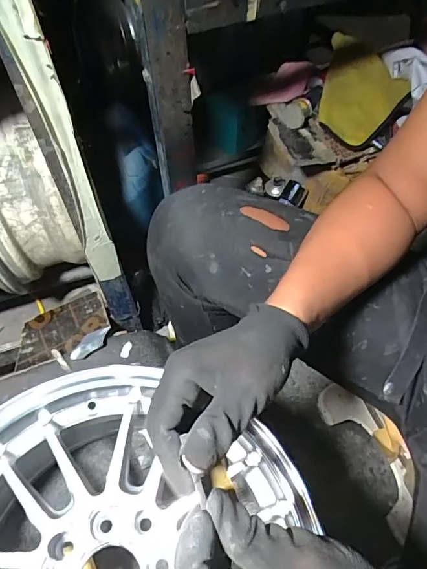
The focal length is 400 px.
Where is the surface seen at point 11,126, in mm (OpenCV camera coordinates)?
(-304, -239, 597)

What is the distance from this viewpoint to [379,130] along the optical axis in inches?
30.01

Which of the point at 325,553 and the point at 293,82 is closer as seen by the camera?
the point at 325,553

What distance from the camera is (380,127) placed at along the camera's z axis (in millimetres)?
760

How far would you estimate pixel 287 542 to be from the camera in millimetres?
213

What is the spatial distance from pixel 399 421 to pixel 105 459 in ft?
1.365

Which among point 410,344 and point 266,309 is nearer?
point 266,309

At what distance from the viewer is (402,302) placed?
44.6 cm

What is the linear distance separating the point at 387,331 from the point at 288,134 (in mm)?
507

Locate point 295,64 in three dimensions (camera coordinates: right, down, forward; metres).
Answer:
(0.169, -0.453, 0.816)

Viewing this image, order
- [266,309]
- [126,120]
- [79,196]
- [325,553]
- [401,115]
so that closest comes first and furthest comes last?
[325,553] < [266,309] < [79,196] < [401,115] < [126,120]

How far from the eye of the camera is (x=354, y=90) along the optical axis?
0.779m

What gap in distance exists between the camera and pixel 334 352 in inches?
17.97

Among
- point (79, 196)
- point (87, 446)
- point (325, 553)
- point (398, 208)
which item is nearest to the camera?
point (325, 553)

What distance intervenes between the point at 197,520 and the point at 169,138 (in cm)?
48.1

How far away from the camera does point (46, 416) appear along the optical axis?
1.506 ft

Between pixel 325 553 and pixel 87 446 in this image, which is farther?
pixel 87 446

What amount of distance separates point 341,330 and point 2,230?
20.32 inches

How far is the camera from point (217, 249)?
395 mm

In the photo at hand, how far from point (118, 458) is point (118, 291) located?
344 mm

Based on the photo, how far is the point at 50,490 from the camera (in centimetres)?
56.2

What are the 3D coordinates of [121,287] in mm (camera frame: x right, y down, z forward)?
(-166, 5, 712)

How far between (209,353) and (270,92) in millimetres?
709
